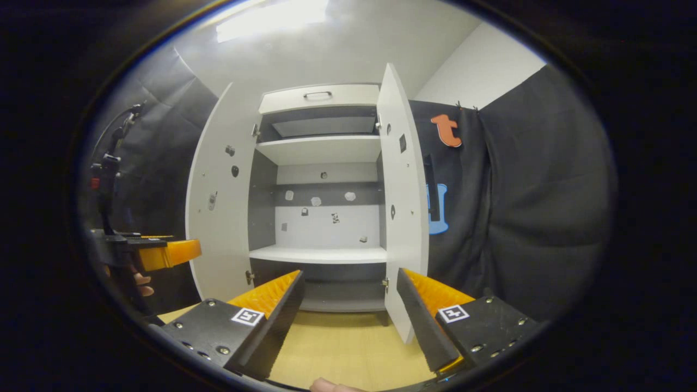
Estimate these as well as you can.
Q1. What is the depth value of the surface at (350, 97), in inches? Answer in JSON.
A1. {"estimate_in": 22.4}

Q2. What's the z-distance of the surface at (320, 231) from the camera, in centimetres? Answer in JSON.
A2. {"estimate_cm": 74.8}

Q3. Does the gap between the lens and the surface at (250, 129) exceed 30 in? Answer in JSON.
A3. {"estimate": false}

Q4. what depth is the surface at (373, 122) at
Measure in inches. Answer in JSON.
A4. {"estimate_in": 27.8}

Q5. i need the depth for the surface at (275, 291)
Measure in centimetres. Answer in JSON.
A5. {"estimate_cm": 10.6}

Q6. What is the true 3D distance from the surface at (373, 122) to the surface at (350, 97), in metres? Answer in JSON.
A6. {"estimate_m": 0.182}

